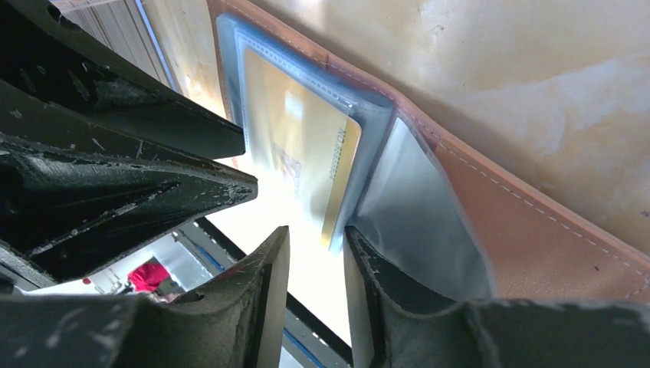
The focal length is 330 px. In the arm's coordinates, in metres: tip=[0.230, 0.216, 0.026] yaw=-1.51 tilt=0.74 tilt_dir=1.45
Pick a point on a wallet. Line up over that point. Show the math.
Wallet: at (479, 237)
Going straight down, the gripper lands at: (324, 224)
Gap right in the picture ≈ 0.059 m
Gap up in the picture ≈ 0.035 m, after correcting for the viewing angle (in raw pixels, the point is below the landing spot)
Picture right, in the arm's axes = (cos(yaw), sin(yaw)) = (cos(-1.51), sin(-1.51)) = (0.061, -0.998)
Picture up, in the arm's axes = (-sin(yaw), cos(yaw)) = (0.998, 0.061)
Move = gap right * picture right + gap up * picture up = 0.059 * (0.061, -0.998) + 0.035 * (0.998, 0.061) = (0.039, -0.057) m
New position = tip + move = (0.230, 0.216) + (0.039, -0.057) = (0.269, 0.159) m
Length of the move = sqrt(0.039^2 + (-0.057)^2) = 0.069 m
Lined up before moving (within 0.02 m)? 0.069 >= 0.02, so no
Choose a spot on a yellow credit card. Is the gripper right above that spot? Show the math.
Yellow credit card: at (303, 134)
Going straight down, the gripper lands at: (324, 224)
Gap right in the picture ≈ -0.008 m
Gap up in the picture ≈ 0.046 m
Picture right, in the arm's axes = (cos(yaw), sin(yaw)) = (cos(-1.51), sin(-1.51)) = (0.061, -0.998)
Picture up, in the arm's axes = (-sin(yaw), cos(yaw)) = (0.998, 0.061)
Move = gap right * picture right + gap up * picture up = -0.008 * (0.061, -0.998) + 0.046 * (0.998, 0.061) = (0.045, 0.011) m
New position = tip + move = (0.230, 0.216) + (0.045, 0.011) = (0.275, 0.227) m
Length of the move = sqrt(0.045^2 + 0.011^2) = 0.046 m
Lined up (within 0.02 m)? 0.046 >= 0.02, so no
